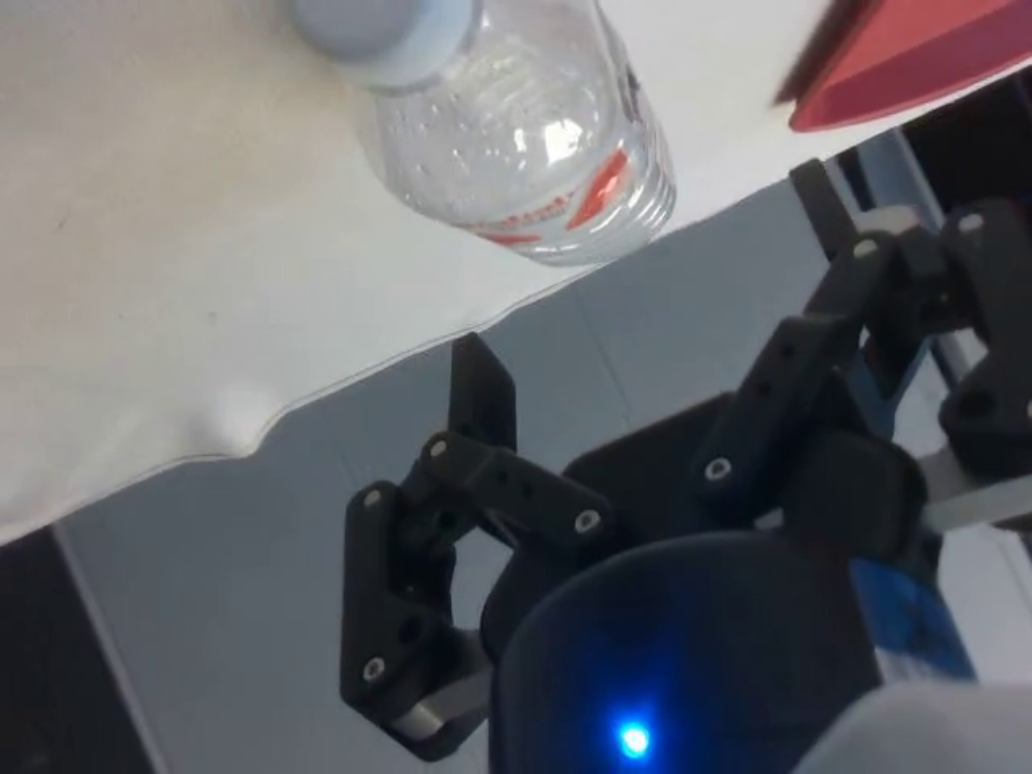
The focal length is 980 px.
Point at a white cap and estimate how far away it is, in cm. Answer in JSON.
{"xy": [389, 44], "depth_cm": 17.2}
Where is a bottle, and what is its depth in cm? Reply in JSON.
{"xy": [507, 121], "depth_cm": 20.7}
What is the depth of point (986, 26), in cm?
53.2
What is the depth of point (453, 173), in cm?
21.9
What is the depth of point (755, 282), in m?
1.388
